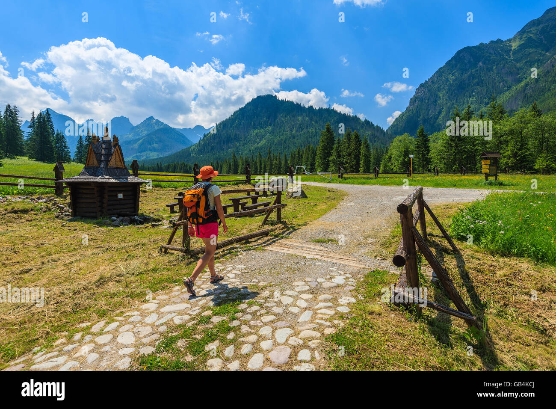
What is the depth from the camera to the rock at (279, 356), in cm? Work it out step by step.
Edges: (268, 354), (290, 354)
Physical span across the line of sight ≈ 26.9 cm
Span in pixels = 290 − 268 = 22 px
Focal length ≈ 230 px
Distance from the camera = focal length × physical span / span in pixels = 230 × 26.9 / 22 = 281.2 cm
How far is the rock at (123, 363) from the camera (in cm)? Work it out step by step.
Edges: (114, 366), (129, 357)
Physical span across the line of sight ≈ 20.8 cm
Span in pixels = √((129 − 114)² + (366 − 357)²) = 17 px
Distance from the camera = focal length × physical span / span in pixels = 230 × 20.8 / 17 = 281.4 cm
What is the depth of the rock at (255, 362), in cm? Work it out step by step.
Edges: (256, 353), (256, 369)
Physical span across the line of sight ≈ 19.0 cm
Span in pixels = 369 − 353 = 16 px
Distance from the camera = focal length × physical span / span in pixels = 230 × 19.0 / 16 = 273.1 cm
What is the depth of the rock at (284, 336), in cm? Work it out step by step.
Edges: (275, 331), (293, 331)
Physical span across the line of sight ≈ 24.9 cm
Span in pixels = 293 − 275 = 18 px
Distance from the camera = focal length × physical span / span in pixels = 230 × 24.9 / 18 = 318.2 cm
